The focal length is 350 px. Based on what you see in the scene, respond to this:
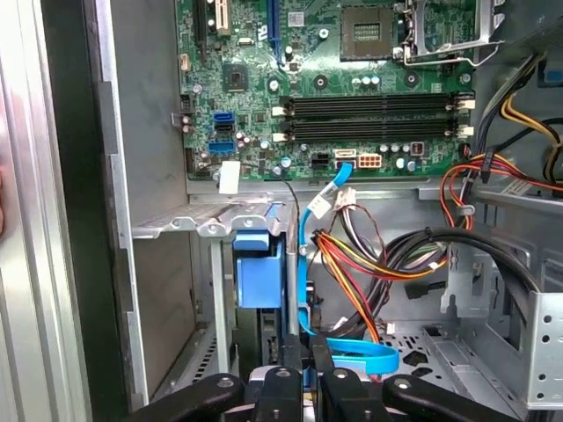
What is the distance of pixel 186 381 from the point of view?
0.237 m

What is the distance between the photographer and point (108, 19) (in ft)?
0.492

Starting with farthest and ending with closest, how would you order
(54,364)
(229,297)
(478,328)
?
1. (54,364)
2. (478,328)
3. (229,297)

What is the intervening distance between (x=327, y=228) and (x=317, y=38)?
6.39 inches

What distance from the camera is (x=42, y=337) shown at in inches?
14.33

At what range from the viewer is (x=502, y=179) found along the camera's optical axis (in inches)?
10.46

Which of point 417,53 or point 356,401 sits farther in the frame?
point 417,53

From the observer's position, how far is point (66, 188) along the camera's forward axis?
0.155 metres

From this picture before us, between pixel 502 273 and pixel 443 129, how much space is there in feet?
0.412

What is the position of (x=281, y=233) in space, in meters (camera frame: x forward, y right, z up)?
(0.182, 0.000, -0.009)

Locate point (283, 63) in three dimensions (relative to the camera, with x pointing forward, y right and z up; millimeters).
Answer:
(290, 2, 127)

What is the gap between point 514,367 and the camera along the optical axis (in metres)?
0.238

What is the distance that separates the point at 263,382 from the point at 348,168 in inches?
7.28

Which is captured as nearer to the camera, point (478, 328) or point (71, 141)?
point (71, 141)

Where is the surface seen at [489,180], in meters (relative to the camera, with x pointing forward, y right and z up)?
(0.272, 0.164, 0.028)

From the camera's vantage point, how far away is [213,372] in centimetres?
24.5

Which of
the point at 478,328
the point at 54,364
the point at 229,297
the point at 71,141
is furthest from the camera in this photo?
the point at 54,364

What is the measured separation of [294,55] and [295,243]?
168mm

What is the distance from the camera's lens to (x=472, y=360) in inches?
11.13

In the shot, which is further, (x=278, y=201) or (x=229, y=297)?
(x=278, y=201)

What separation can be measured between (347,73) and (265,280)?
201 millimetres

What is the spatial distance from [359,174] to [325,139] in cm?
4.3

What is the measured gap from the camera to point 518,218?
0.754ft
